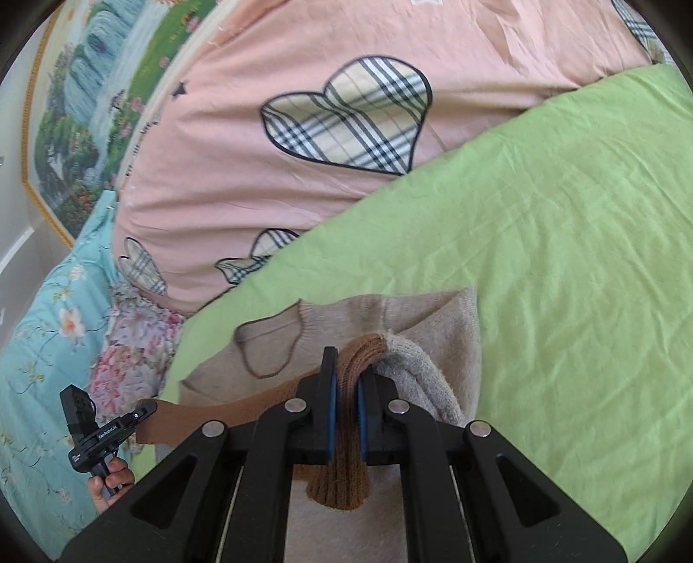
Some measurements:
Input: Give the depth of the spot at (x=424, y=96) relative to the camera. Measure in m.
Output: 0.230 m or so.
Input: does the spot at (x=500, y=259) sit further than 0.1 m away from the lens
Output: yes
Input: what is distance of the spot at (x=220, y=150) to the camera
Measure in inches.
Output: Roughly 12.2 in.
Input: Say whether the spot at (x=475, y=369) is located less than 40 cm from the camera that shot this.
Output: yes
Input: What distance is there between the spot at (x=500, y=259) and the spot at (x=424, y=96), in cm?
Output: Close to 19.4 cm.
